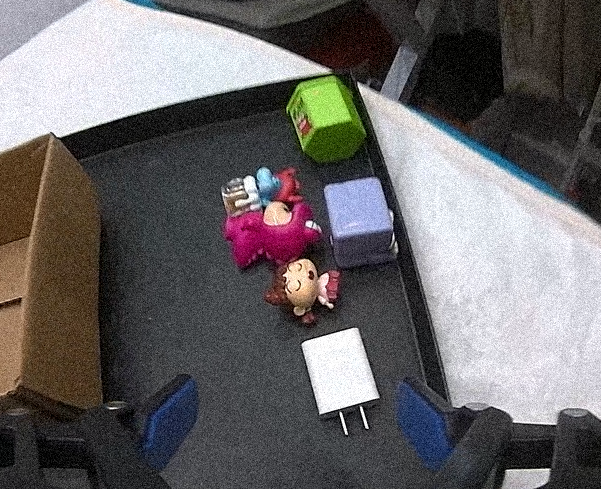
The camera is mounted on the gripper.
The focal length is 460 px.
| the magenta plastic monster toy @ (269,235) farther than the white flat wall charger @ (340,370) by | 4.5 cm |
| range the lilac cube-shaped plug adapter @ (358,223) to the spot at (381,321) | 6.2 cm |
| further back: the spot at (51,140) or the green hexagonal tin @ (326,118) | The green hexagonal tin @ (326,118) |
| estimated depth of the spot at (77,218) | 28.0 cm |
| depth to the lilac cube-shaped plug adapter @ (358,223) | 27.0 cm |
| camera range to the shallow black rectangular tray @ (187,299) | 30.4 cm |
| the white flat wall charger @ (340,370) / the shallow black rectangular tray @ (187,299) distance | 11.9 cm |
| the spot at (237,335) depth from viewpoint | 28.5 cm |
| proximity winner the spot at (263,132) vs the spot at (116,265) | The spot at (116,265) |
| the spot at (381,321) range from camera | 27.7 cm |
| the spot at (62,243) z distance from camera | 25.3 cm |
